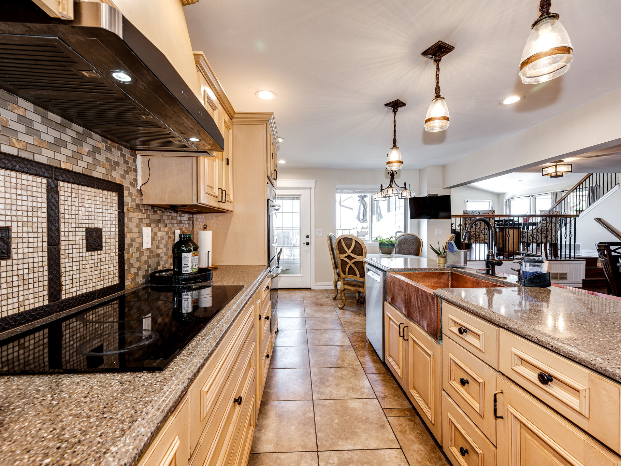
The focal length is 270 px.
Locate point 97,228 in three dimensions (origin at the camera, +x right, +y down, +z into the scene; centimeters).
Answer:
(-99, -2, 126)

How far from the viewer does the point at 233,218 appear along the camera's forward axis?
2.48m

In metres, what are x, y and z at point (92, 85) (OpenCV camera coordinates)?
(-0.66, -0.45, 0.83)

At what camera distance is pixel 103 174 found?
1.32 meters

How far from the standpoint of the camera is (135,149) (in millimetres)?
1528

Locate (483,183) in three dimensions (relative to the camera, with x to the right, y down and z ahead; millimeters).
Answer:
(5441, -1560, 8622)

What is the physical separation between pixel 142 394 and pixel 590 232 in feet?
29.4

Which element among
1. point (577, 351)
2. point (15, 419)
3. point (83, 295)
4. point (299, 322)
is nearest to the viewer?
point (15, 419)

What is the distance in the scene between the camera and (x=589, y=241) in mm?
6312

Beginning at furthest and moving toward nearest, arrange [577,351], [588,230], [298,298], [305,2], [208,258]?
1. [588,230]
2. [298,298]
3. [208,258]
4. [305,2]
5. [577,351]

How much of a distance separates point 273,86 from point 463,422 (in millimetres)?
2550

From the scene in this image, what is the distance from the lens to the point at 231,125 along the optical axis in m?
2.40

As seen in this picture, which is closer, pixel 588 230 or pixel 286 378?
pixel 286 378

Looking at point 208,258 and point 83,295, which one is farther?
point 208,258

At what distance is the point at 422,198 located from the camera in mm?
5150

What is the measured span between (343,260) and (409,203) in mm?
2245

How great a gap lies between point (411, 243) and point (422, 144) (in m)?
1.67

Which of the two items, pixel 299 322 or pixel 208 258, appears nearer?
pixel 208 258

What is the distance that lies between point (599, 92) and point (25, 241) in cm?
397

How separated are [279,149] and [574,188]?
7.64 metres

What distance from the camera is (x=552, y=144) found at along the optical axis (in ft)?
9.80

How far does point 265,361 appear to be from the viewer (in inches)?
79.0

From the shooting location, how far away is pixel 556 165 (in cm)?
372
